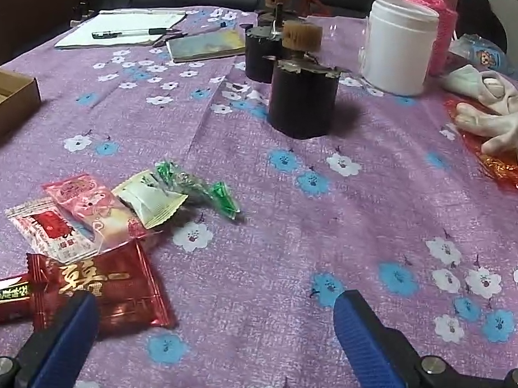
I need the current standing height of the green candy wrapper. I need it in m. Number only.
0.018
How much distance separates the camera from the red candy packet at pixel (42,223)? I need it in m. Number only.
0.203
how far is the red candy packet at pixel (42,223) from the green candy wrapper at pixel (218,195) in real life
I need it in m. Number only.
0.117
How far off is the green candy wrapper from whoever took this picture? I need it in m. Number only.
0.221
